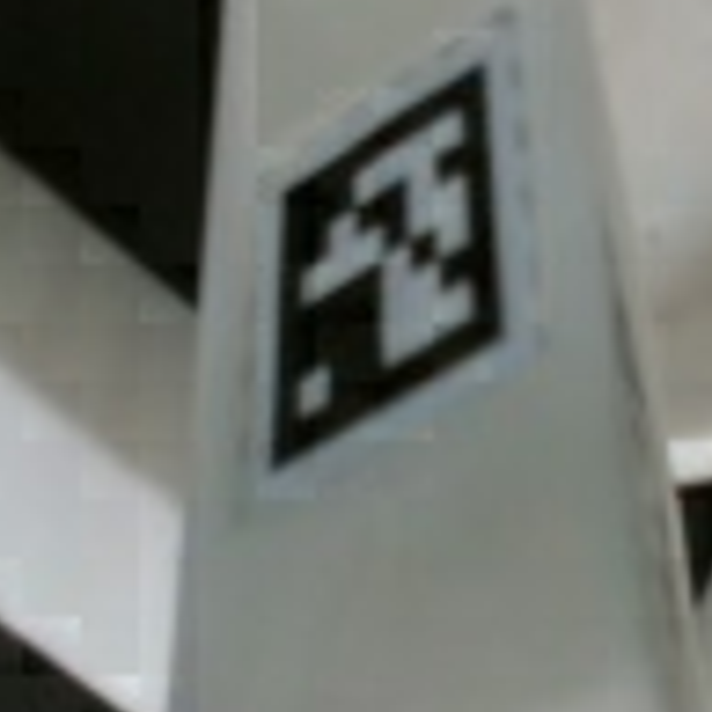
the tagged leg @ column 407, row 429 camera range: 3.4 inches.
camera-to-spot at pixel column 238, row 488 distance: 3.6 inches.
the spot at pixel column 546, row 502 distance to camera: 3.0 inches.
proximity winner the spot at pixel column 231, row 407 vs the spot at pixel column 40, row 510: The spot at pixel column 231, row 407.
camera range to the spot at pixel column 363, row 40: 4.3 inches.
the tagged leg @ column 407, row 429 distance from the spot at pixel column 363, row 40: 1.2 inches.
measured depth of the spot at pixel column 311, row 62: 4.4 inches.
the spot at pixel column 686, row 275 camera range: 6.2 inches.
